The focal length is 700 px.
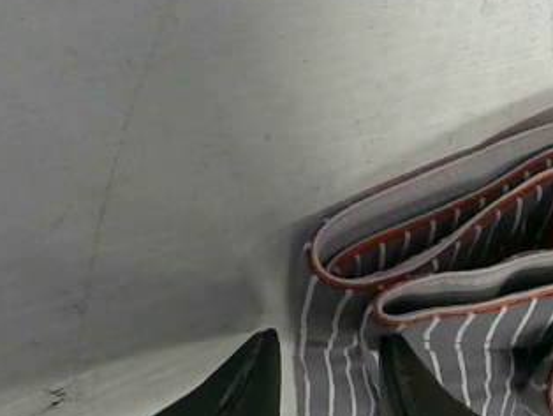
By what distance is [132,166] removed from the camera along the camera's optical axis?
0.112 meters

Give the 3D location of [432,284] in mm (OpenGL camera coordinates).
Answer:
(32, -15, -137)

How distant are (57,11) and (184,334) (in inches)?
2.93

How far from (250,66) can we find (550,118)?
3.25 inches

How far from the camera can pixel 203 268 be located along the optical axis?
0.135 metres

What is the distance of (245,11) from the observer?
0.103 metres

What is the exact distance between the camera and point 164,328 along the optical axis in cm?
14.1

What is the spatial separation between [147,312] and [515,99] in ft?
0.289

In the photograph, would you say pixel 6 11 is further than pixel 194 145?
No

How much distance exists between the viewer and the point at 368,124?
130 millimetres

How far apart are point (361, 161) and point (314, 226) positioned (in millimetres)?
17

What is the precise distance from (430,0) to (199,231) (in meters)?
0.057

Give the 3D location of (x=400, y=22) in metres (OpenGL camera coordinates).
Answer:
(0.021, 0.031, -0.118)

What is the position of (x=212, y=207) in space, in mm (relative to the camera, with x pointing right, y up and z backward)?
(-11, 0, -126)

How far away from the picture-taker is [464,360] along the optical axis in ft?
0.503

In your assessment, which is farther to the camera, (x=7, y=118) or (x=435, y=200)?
(x=435, y=200)

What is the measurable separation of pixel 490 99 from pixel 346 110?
0.037 m

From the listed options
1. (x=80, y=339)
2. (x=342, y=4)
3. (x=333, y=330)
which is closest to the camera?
(x=342, y=4)

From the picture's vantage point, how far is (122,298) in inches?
5.12

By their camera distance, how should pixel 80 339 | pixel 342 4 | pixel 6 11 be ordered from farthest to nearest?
pixel 80 339 > pixel 342 4 > pixel 6 11

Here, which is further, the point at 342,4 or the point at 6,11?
the point at 342,4

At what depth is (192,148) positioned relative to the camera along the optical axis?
11.5 centimetres

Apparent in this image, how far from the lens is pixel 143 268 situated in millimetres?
128
